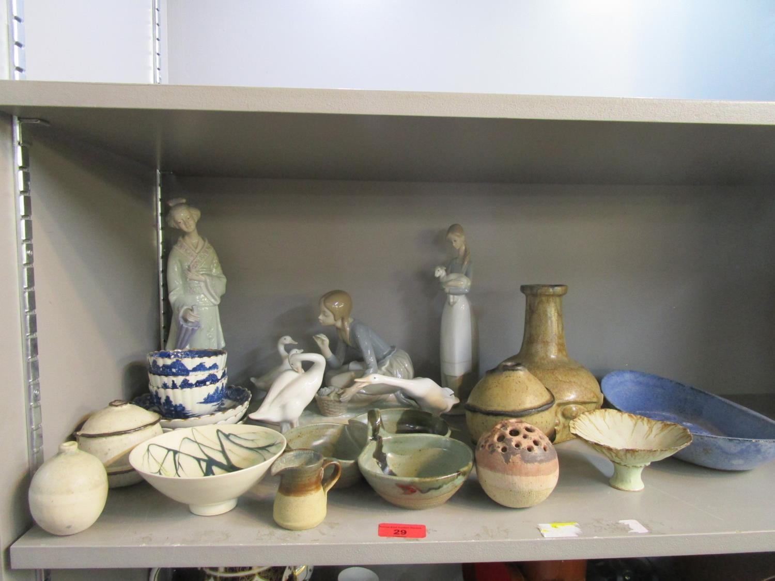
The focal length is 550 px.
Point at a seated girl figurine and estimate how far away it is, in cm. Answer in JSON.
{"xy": [364, 350], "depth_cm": 76.7}
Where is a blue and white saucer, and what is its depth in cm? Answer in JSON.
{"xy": [220, 416], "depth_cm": 65.0}
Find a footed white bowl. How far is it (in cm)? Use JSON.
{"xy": [208, 464], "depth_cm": 59.6}
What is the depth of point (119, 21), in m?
0.719
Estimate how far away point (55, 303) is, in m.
0.572
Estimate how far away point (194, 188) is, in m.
0.834
